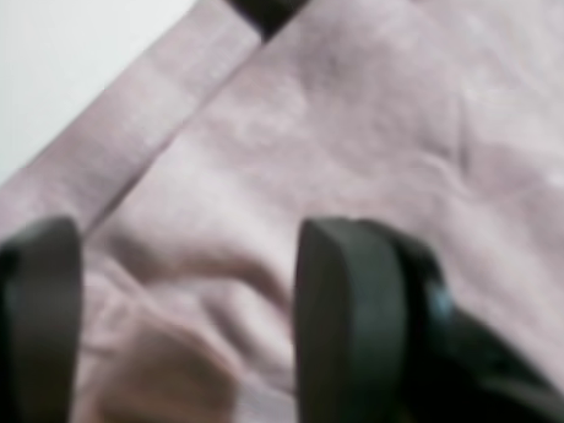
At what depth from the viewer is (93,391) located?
0.137 metres

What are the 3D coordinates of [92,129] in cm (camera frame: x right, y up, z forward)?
(-4.4, 1.9, 15.3)

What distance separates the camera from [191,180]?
0.514 ft

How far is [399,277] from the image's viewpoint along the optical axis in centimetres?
8.9

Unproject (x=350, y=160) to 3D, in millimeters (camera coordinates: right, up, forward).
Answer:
(16, 12, 173)

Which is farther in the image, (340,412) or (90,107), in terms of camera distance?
(90,107)

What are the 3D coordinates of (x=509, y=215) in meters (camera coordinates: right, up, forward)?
(0.058, -0.002, 0.185)

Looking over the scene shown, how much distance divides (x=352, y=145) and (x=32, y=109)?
7.8 centimetres

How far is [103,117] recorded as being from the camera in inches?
6.10

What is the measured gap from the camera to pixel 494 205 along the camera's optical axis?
0.184 metres

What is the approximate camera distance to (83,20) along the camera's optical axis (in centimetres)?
16.0

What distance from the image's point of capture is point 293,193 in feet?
0.543

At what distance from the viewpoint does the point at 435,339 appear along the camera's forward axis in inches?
3.25

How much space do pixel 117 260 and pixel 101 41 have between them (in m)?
0.053

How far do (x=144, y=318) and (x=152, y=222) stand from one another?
0.86 inches

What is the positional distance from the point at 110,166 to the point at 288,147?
44 millimetres

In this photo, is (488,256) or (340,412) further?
(488,256)

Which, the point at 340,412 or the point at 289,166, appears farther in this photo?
the point at 289,166

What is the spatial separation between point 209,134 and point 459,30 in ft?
0.239

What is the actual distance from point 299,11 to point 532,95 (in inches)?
2.71

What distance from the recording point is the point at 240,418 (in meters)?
0.143
